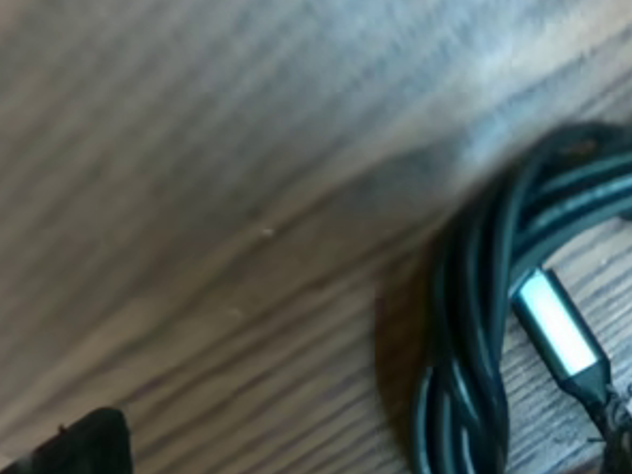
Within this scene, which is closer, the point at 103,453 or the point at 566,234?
the point at 103,453

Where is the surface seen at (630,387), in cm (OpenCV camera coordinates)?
(7.1, 3.4, 15.3)

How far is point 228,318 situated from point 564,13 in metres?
0.10

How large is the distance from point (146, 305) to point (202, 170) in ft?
0.11

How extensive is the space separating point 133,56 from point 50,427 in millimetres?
86

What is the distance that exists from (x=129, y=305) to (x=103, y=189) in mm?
26

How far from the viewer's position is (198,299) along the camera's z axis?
0.16m

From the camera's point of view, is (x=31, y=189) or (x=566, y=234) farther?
(x=31, y=189)

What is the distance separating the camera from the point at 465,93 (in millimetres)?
148

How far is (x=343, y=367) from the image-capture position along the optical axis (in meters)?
0.16

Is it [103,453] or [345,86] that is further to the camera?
[345,86]

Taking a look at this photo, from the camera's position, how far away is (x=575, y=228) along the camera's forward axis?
0.14m

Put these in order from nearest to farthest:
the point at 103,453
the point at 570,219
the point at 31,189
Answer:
the point at 103,453 < the point at 570,219 < the point at 31,189

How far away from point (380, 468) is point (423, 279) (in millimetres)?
45

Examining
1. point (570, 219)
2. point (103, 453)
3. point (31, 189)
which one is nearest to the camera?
point (103, 453)

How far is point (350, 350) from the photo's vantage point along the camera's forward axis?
157 mm

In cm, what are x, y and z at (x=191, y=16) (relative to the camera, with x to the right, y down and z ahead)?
(-2.6, -4.8, 15.1)

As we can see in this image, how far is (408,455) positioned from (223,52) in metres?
0.10

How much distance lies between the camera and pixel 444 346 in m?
0.14

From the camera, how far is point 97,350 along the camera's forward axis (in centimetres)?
16.2

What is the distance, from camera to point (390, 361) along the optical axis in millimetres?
157

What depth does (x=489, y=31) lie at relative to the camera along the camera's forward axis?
0.15 metres

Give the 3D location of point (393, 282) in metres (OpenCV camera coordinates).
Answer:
(0.017, 0.010, 0.155)
